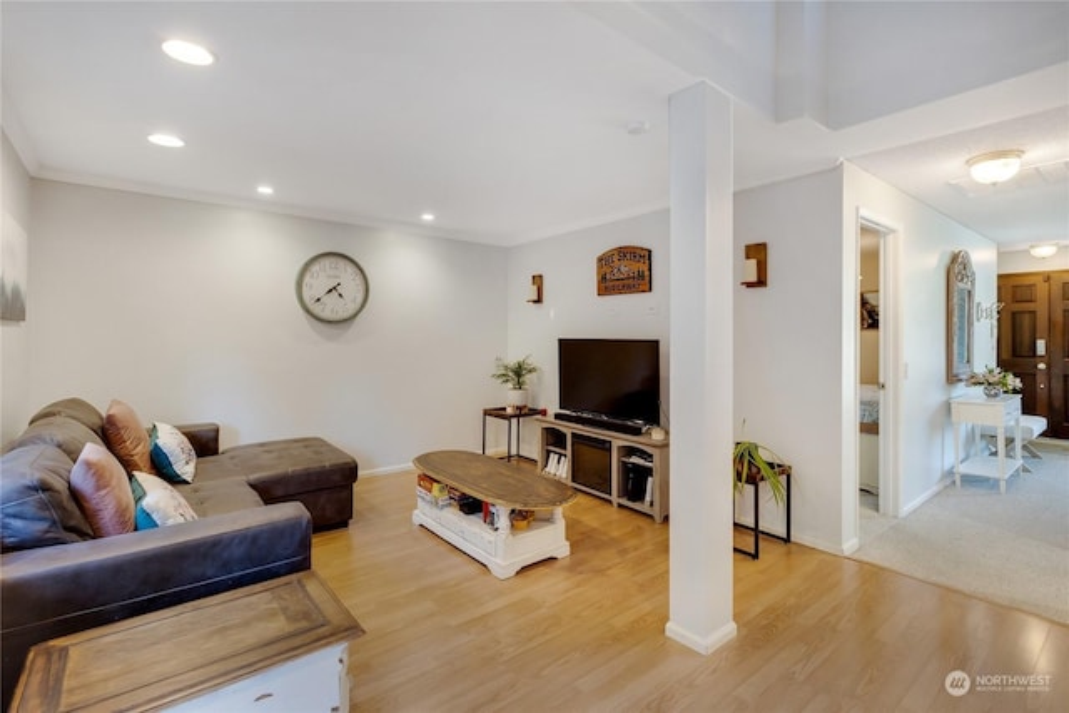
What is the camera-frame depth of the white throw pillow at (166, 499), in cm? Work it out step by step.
Opposite edges: (134, 516), (198, 516)
True size parallel to the image plane: about 24.9 cm
Apparent size = 198 - 134 = 64 px
Focal length: about 500 px
Depth = focal length * true size / apparent size = 500 * 24.9 / 64 = 194.5 cm
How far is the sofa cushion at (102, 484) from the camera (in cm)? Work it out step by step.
Opposite edges: (85, 444), (129, 532)
True size parallel to the image plane: about 34.3 cm
Apparent size = sqrt((129 - 85)^2 + (532 - 444)^2) = 98 px
Depth = focal length * true size / apparent size = 500 * 34.3 / 98 = 175.0 cm
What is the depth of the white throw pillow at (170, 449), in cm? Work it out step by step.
Opposite edges: (172, 425), (172, 482)
True size parallel to the image plane: about 33.0 cm
Apparent size = 482 - 425 = 57 px
Depth = focal length * true size / apparent size = 500 * 33.0 / 57 = 289.5 cm
